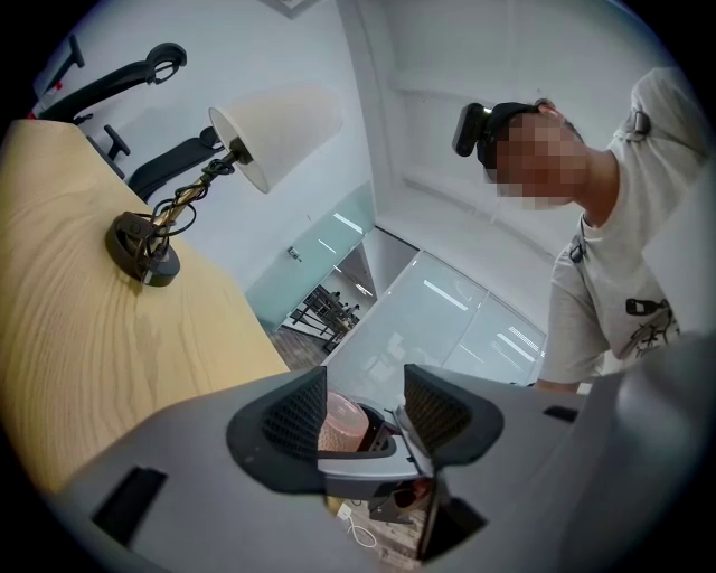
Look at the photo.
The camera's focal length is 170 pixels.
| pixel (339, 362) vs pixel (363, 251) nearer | Pixel (339, 362) |
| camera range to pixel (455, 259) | 2.17 meters |
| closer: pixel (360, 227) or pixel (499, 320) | Pixel (499, 320) |
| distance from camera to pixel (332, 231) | 2.07 meters |
